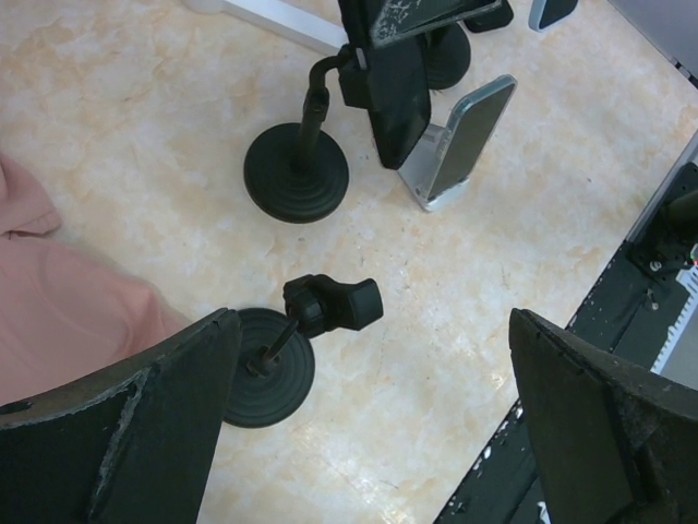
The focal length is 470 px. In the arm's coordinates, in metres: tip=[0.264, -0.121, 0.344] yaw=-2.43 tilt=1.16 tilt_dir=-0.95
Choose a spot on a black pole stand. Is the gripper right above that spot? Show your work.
Black pole stand: at (295, 169)
Spot straight below the gripper: (305, 373)
Gap right in the picture: about -0.020 m
Gap up in the picture: about 0.208 m
Picture right, in the arm's axes = (cos(yaw), sin(yaw)) = (cos(-2.43), sin(-2.43)) = (-0.757, -0.653)
Picture up, in the arm's axes = (-sin(yaw), cos(yaw)) = (0.653, -0.757)
Move = gap right * picture right + gap up * picture up = -0.020 * (-0.757, -0.653) + 0.208 * (0.653, -0.757) = (0.151, -0.144) m
Goal = tip + move = (0.264, -0.121) + (0.151, -0.144) = (0.415, -0.265) m
Length of the move = sqrt(0.151^2 + (-0.144)^2) = 0.209 m
Lined up (within 0.02 m)? 0.209 >= 0.02, so no
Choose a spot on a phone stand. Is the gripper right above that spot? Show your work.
Phone stand: at (433, 171)
Spot straight below the gripper: (305, 373)
Gap right in the picture: about 0.115 m
Gap up in the picture: about 0.195 m
Picture right, in the arm's axes = (cos(yaw), sin(yaw)) = (cos(-2.43), sin(-2.43)) = (-0.757, -0.653)
Picture up, in the arm's axes = (-sin(yaw), cos(yaw)) = (0.653, -0.757)
Move = gap right * picture right + gap up * picture up = 0.115 * (-0.757, -0.653) + 0.195 * (0.653, -0.757) = (0.040, -0.223) m
Goal = tip + move = (0.264, -0.121) + (0.040, -0.223) = (0.304, -0.344) m
Length of the move = sqrt(0.040^2 + (-0.223)^2) = 0.227 m
Lined up (within 0.02 m)? 0.227 >= 0.02, so no
